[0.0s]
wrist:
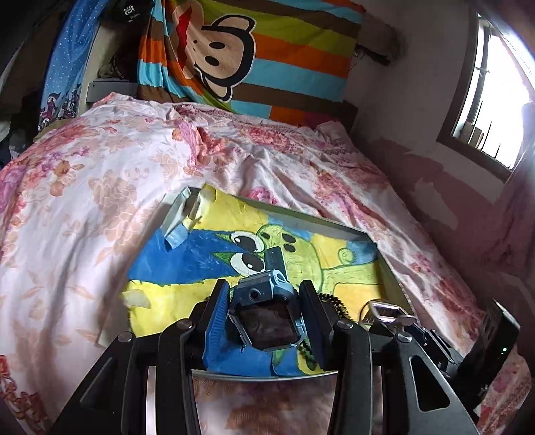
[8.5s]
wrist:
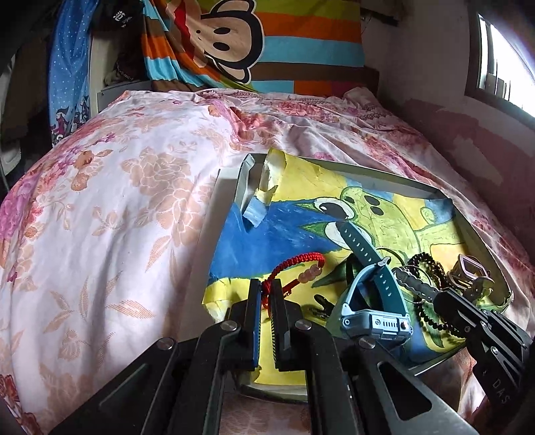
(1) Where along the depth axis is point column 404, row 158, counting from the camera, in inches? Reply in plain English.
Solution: About 22.4 inches.
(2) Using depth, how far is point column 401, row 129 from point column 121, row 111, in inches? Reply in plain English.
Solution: They're about 47.3 inches apart.
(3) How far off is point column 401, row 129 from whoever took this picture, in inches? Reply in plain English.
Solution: Point column 401, row 129 sits about 32.3 inches away.
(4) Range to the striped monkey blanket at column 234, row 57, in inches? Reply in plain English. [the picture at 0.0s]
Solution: It's 38.2 inches away.
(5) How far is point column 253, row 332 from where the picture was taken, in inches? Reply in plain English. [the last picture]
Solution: It's roughly 2.9 inches from the lens.
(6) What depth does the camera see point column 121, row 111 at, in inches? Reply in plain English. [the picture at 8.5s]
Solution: Roughly 11.5 inches.
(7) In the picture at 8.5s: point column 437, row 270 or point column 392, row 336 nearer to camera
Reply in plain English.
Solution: Point column 392, row 336 is closer.
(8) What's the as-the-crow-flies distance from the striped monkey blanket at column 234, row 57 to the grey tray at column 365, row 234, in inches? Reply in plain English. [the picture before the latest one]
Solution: My estimate is 53.5 inches.
